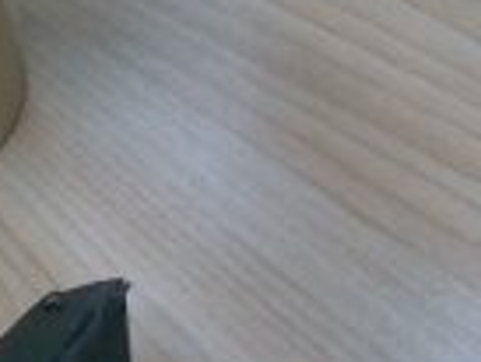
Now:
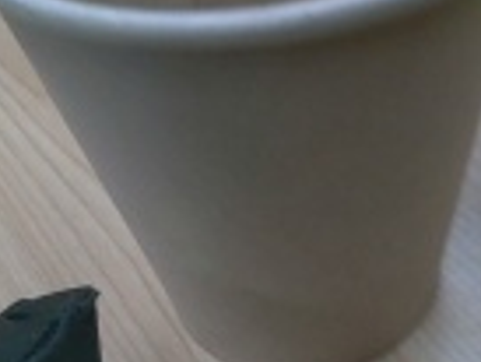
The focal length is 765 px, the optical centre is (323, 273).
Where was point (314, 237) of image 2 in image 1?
out of view
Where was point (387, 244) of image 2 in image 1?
out of view
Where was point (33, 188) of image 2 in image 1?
out of view
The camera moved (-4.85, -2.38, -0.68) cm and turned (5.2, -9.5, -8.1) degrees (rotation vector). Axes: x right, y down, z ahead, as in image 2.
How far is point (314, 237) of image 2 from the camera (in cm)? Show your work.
Same point in image 1: out of view, so can't triangulate
Depth ≈ 10.3 cm
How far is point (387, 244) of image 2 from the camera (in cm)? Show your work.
Same point in image 1: out of view, so can't triangulate
Depth ≈ 11.2 cm
